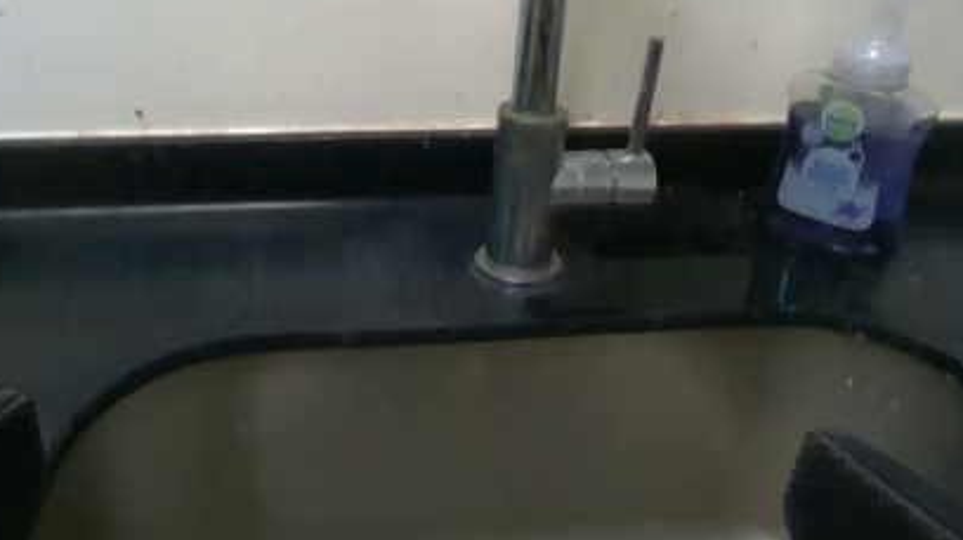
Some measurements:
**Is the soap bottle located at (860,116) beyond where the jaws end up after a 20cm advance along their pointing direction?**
Yes

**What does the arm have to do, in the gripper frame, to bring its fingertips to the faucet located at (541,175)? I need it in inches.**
Right by 2.4in, then down by 4.5in, then forward by 11.4in

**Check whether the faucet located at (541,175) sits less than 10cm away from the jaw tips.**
No

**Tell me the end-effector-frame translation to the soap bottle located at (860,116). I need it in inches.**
Right by 10.0in, then down by 4.1in, then forward by 13.6in

